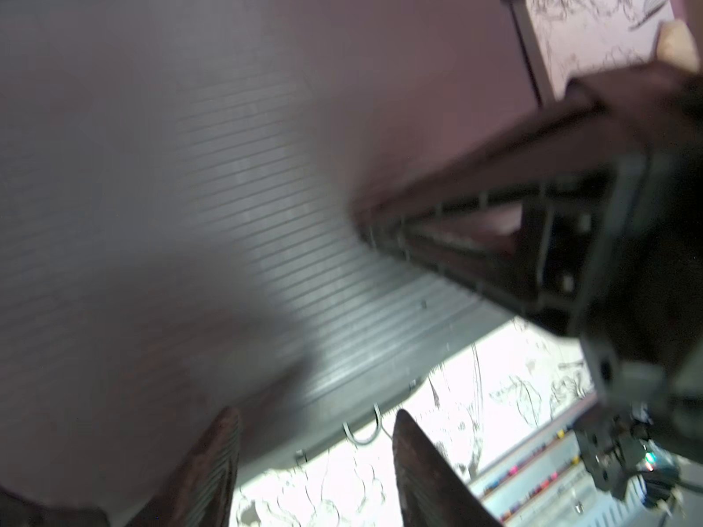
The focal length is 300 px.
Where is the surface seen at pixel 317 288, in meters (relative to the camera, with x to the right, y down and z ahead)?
(-0.016, 0.010, 0.126)

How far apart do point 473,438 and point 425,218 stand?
0.815 feet

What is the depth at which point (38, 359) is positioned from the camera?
0.286ft

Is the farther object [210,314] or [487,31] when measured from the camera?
[487,31]

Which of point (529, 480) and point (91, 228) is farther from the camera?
point (529, 480)

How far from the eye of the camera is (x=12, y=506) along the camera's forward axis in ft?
0.275

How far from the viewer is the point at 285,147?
0.122 metres

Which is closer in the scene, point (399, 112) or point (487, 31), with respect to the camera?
point (399, 112)

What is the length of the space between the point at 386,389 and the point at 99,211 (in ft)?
0.440

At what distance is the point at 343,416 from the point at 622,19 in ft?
1.787

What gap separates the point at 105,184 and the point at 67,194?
1.2 cm

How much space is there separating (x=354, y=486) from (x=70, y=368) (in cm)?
21.5

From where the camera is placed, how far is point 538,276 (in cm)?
10.3

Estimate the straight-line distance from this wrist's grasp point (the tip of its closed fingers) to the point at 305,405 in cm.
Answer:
3.0

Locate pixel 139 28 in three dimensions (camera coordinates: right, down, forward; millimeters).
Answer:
(-80, -83, 101)

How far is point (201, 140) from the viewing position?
10.9 centimetres

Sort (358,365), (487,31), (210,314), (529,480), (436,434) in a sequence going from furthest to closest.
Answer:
(529,480) > (436,434) > (487,31) > (358,365) > (210,314)

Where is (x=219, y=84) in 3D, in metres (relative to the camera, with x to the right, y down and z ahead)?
(-0.054, -0.068, 0.112)

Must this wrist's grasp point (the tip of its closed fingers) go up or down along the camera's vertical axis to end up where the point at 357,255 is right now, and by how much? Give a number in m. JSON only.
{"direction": "up", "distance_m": 0.052}

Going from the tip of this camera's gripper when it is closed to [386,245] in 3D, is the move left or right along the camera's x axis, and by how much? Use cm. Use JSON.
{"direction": "right", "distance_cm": 2.5}

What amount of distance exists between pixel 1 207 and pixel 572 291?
183 mm

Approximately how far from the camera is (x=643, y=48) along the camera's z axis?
1.349ft

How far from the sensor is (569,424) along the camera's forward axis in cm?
32.7

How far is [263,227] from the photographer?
0.385 ft

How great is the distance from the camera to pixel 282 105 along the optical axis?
0.400 ft

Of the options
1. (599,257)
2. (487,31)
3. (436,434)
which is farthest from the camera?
(436,434)

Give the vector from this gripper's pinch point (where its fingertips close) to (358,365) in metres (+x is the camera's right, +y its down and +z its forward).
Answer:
(0.014, -0.007, 0.038)
